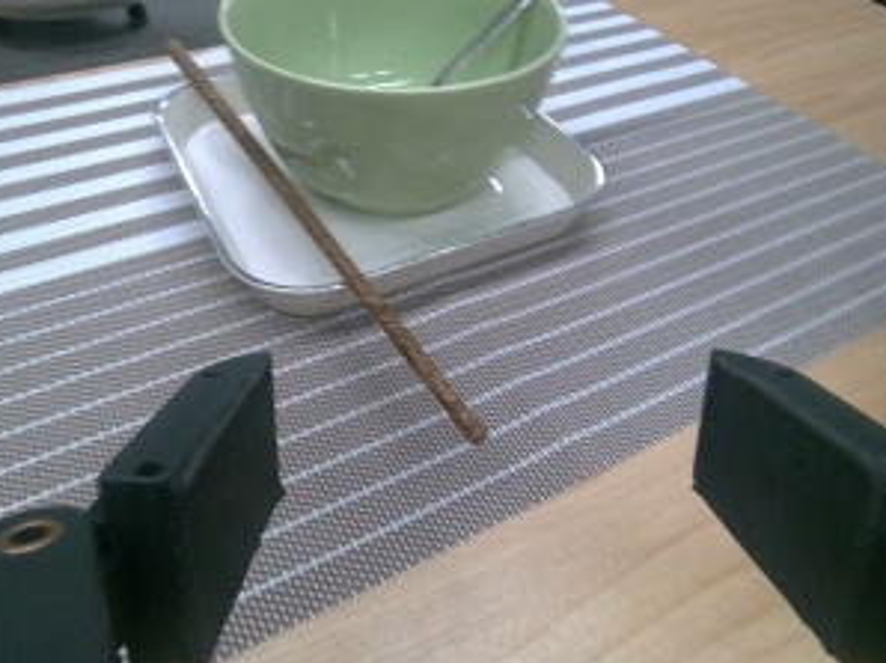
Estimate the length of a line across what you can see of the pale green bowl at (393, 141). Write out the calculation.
True size ≈ 9.4 cm
Edge pixels: (254, 107), (533, 107)
Size in pixels = 533 − 254 = 279 px
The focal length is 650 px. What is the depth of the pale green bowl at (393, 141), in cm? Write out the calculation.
Depth = focal length × true size / size in pixels = 650 × 9.4 / 279 = 21.9 cm
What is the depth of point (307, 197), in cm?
26.0
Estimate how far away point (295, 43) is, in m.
0.258
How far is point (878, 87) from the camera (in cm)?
35.3
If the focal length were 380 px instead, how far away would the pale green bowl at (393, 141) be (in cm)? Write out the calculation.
Depth = focal length × true size / size in pixels = 380 × 9.4 / 279 = 12.8 cm
